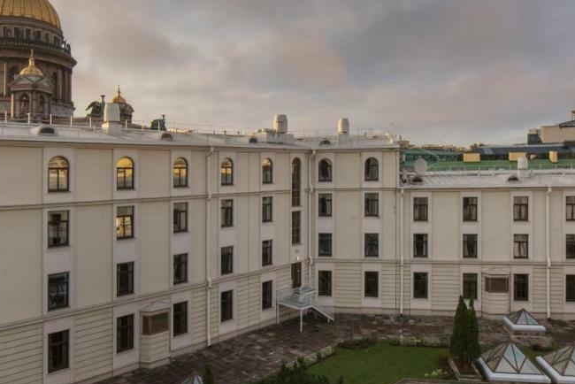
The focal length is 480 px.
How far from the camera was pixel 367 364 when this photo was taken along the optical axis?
2654 cm

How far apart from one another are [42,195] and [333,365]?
1727 cm

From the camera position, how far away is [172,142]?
1064 inches

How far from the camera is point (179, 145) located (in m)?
27.5

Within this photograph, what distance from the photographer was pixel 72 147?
2335 centimetres

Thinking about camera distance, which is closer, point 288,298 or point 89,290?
point 89,290

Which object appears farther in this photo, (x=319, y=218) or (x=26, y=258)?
(x=319, y=218)

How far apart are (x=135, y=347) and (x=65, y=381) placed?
147 inches

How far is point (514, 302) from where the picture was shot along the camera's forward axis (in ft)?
112

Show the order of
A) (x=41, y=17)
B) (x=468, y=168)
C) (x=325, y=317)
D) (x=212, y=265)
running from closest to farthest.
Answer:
(x=212, y=265) → (x=325, y=317) → (x=468, y=168) → (x=41, y=17)

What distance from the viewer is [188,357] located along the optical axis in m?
27.9

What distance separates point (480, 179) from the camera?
35.8 meters

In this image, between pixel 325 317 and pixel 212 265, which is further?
pixel 325 317

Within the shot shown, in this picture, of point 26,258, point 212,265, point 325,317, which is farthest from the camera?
point 325,317

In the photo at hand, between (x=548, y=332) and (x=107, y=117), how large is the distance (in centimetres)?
3064

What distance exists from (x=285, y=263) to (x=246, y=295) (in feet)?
13.6

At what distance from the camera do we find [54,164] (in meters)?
22.9

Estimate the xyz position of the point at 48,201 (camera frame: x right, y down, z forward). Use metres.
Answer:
(-11.16, 0.42, 22.71)

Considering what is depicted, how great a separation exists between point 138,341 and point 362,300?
16661 millimetres

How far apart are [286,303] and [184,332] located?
7.85 m

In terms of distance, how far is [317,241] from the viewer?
36.4m

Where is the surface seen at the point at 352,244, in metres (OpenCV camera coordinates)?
(4.91, 3.93, 35.99)

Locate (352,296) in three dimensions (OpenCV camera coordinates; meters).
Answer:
(4.90, 7.82, 36.03)
